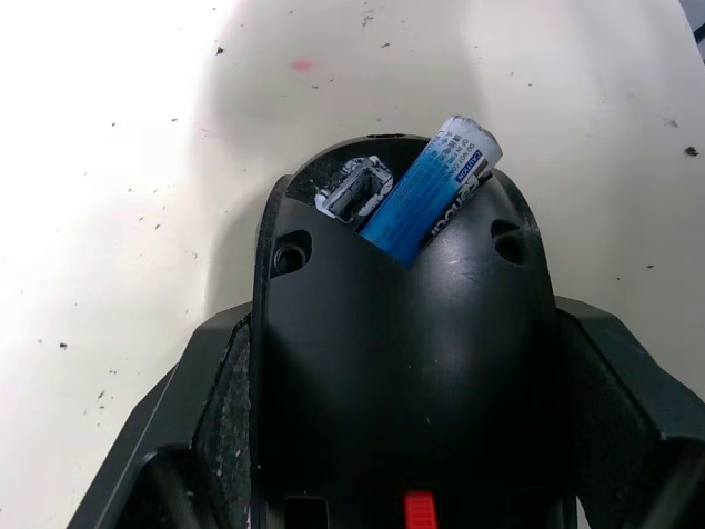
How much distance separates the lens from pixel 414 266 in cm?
8.2

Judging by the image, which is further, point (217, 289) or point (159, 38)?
point (159, 38)

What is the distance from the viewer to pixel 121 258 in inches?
4.49

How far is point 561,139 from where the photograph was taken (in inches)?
4.87

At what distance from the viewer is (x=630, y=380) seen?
0.061 m

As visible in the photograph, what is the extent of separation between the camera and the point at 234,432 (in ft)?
0.224

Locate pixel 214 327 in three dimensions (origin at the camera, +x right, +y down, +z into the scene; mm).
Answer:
(-25, 11, 78)

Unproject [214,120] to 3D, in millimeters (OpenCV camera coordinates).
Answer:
(-41, -43, 129)

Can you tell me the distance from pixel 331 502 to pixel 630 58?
15.1 centimetres

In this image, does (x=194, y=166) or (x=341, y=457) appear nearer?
(x=341, y=457)

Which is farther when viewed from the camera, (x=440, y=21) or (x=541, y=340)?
(x=440, y=21)

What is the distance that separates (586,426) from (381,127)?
0.092 m

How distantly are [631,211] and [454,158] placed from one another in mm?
60

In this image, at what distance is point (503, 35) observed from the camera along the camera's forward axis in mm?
139

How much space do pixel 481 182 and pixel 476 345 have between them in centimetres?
3.3

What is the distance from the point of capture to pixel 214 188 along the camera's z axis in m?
0.121

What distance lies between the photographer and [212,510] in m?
0.060

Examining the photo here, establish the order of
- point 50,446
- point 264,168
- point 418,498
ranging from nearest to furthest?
point 418,498 → point 50,446 → point 264,168

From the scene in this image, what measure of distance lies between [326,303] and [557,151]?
85mm

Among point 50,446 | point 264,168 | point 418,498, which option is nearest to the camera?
point 418,498

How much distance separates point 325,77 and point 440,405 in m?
0.104

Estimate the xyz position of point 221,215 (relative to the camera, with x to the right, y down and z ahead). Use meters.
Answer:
(-0.035, -0.013, 0.117)

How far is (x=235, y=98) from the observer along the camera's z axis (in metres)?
0.132
